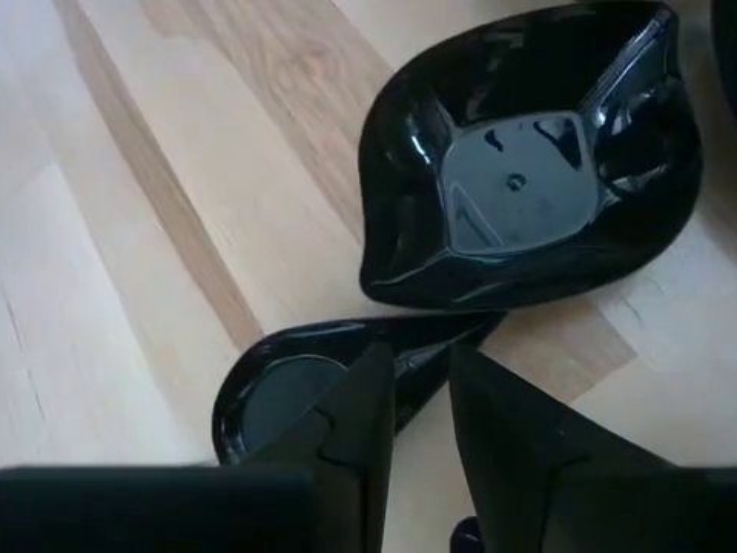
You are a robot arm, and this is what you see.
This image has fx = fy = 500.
How far is the square plate near [528, 163] away from pixel [114, 146] in mm? Format: JSON
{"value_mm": 174}
Pixel [151, 117]: how much farther than the teardrop plate near [284, 398] in mm? Format: JSON
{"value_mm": 79}
What's the straight distance from pixel [674, 395] over to the teardrop plate near [284, 398] in mm? Format: JSON
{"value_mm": 106}
Which one is more in the foreground, the square plate near [528, 163] or pixel [114, 146]? Format: JSON
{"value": "square plate near [528, 163]"}
How far is pixel [450, 83] away from pixel [160, 386] in mm? Format: JSON
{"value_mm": 141}
